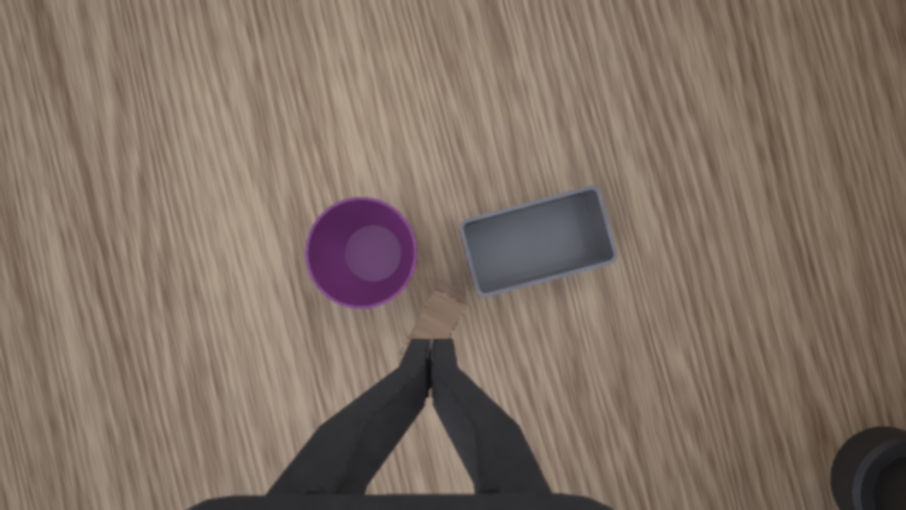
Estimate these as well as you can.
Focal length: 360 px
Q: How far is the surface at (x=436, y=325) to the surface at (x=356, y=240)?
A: 124 mm
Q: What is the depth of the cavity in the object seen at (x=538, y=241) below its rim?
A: 29 mm
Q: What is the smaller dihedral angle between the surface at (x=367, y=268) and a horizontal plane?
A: 0°
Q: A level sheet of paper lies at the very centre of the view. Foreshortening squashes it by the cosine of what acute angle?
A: 1°
